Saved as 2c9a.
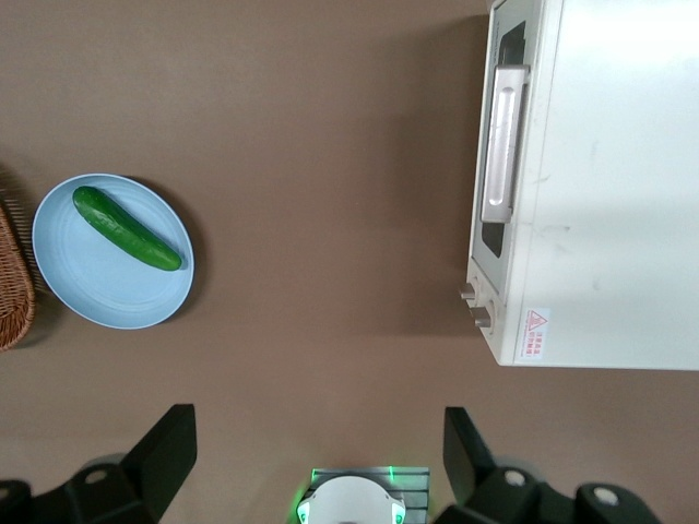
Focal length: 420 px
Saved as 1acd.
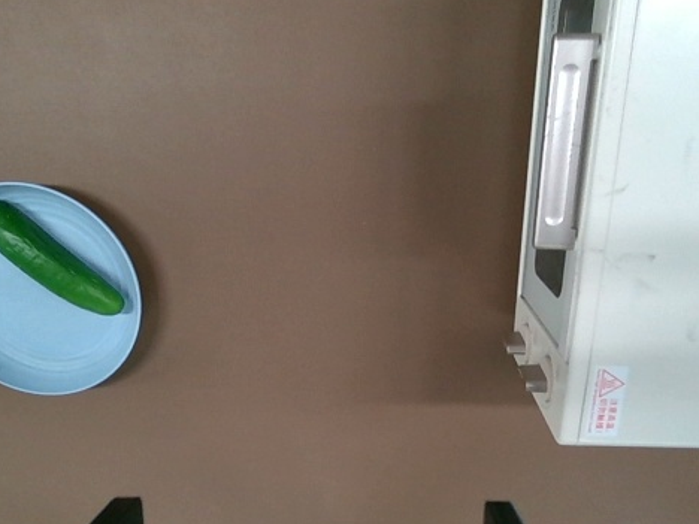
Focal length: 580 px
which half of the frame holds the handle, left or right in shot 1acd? right
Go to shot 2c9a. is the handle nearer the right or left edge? right
